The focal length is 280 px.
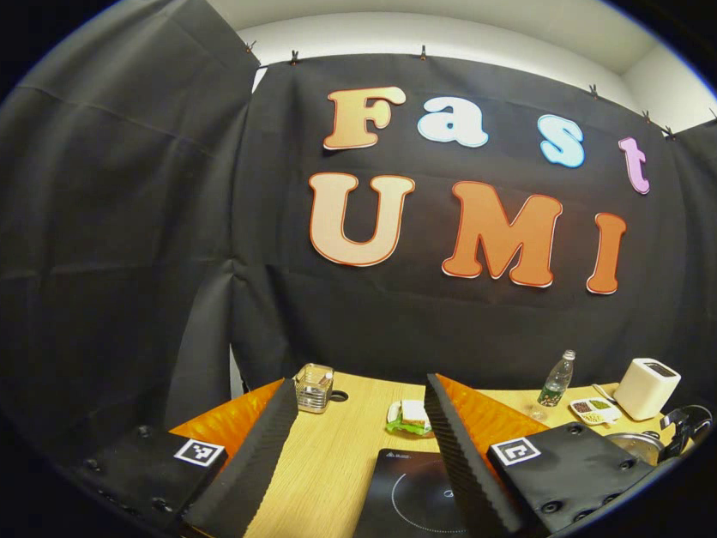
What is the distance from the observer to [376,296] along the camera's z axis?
84.3cm

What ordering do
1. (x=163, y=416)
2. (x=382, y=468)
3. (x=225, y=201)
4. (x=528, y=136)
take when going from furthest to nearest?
(x=225, y=201)
(x=528, y=136)
(x=163, y=416)
(x=382, y=468)

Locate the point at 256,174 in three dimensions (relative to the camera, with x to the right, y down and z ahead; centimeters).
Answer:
(-35.8, -37.4, 86.6)

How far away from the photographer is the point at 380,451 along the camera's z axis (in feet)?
1.279

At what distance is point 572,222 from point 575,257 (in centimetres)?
12.2

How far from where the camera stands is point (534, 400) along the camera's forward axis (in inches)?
23.64

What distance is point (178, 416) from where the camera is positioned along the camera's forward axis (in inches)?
23.52

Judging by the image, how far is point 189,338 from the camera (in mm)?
698

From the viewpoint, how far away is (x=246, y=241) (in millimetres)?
881

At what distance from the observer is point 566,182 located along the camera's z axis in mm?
632

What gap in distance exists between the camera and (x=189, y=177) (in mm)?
645

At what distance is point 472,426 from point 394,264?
0.737m

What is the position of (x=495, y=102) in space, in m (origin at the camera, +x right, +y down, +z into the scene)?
(0.455, -0.621, 0.664)

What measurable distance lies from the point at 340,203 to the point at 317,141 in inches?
11.15

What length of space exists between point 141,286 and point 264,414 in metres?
0.653

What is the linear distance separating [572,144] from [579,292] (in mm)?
547

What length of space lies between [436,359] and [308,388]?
0.441 metres

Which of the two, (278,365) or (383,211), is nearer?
(383,211)

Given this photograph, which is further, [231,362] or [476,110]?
[231,362]

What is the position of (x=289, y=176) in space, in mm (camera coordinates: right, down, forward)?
(-241, -366, 886)

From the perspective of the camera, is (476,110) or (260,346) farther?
(260,346)

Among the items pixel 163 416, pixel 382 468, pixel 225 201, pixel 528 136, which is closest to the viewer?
pixel 382 468

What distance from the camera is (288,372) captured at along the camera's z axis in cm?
99.7
